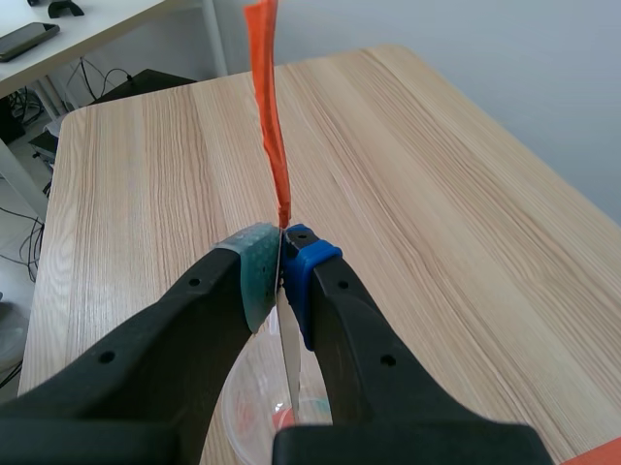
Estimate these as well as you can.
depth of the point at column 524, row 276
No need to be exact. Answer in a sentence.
The camera is separated from the point at column 524, row 276 by 37 cm.

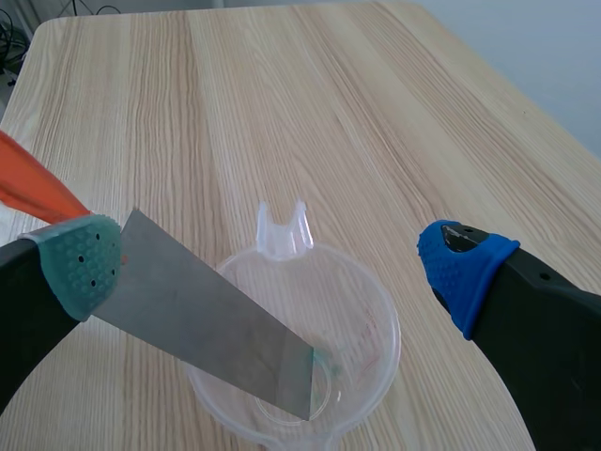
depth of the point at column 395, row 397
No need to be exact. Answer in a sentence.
The camera is separated from the point at column 395, row 397 by 23 cm.

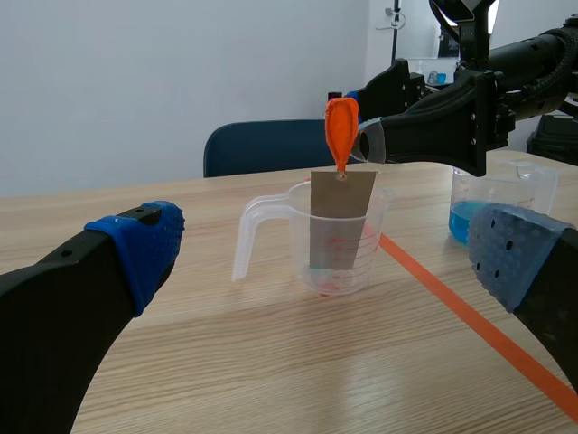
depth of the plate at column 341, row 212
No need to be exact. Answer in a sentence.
The camera is separated from the plate at column 341, row 212 by 29 cm.

